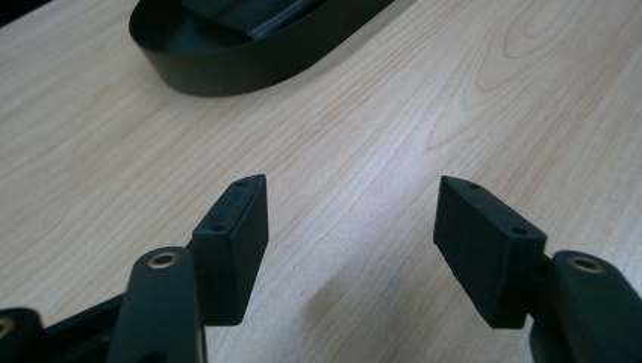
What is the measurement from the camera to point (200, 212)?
0.157 metres

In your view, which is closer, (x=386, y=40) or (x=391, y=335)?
(x=391, y=335)

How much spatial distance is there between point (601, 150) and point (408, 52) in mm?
109

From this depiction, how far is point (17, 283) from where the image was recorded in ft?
0.503

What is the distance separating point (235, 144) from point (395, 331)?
12.2cm

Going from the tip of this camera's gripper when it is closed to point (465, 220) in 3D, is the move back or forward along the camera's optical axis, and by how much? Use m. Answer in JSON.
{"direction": "back", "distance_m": 0.029}

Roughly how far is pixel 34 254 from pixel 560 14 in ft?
1.015

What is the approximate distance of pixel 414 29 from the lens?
0.679 ft

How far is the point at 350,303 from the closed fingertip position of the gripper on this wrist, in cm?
3.8

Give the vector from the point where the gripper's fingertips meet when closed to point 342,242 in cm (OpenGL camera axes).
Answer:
(-0.1, -1.7, -2.1)

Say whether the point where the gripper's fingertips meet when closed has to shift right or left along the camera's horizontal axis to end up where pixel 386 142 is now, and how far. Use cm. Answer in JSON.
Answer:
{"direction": "right", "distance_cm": 2.2}

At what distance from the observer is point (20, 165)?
0.676 ft

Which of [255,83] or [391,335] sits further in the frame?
[255,83]

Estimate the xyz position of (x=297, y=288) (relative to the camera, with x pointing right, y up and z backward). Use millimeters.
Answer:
(-9, -41, -127)

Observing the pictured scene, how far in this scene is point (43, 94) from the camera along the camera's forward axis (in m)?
0.252

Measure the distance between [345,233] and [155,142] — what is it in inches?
5.07

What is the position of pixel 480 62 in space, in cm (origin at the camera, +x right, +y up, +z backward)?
(8.7, 6.5, -17.8)

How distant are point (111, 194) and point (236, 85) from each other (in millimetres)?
92

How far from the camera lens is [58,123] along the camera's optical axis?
0.225 metres

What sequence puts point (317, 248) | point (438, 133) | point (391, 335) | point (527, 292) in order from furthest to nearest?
point (438, 133) > point (317, 248) > point (391, 335) > point (527, 292)

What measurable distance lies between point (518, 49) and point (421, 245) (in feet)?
0.424

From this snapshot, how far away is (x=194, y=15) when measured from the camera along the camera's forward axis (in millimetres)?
241

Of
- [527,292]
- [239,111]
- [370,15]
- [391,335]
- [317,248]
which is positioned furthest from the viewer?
[370,15]

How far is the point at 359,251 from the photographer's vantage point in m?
0.131

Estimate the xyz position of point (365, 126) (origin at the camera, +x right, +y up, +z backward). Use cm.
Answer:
(2.3, 2.8, -16.8)

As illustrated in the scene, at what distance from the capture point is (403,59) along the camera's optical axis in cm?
19.2

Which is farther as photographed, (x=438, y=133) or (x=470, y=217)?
(x=438, y=133)
